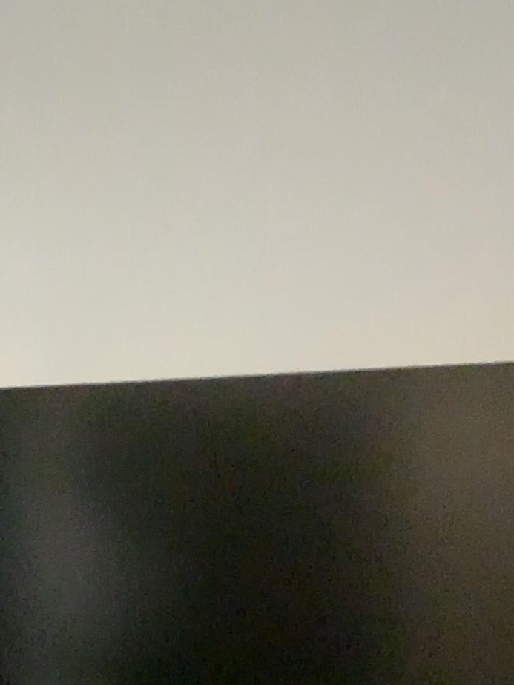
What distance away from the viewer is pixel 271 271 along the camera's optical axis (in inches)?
73.0

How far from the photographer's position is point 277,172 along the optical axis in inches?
73.4

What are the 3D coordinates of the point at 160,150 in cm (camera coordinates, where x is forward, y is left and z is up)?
(195, 16, 31)

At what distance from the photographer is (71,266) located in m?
1.98

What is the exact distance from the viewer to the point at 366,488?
1405 millimetres

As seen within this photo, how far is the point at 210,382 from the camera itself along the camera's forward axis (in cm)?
152

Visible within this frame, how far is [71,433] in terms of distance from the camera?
61.4 inches

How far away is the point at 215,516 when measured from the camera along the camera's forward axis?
1.47m

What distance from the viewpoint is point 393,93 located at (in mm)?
1807

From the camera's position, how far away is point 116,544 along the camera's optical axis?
152 cm
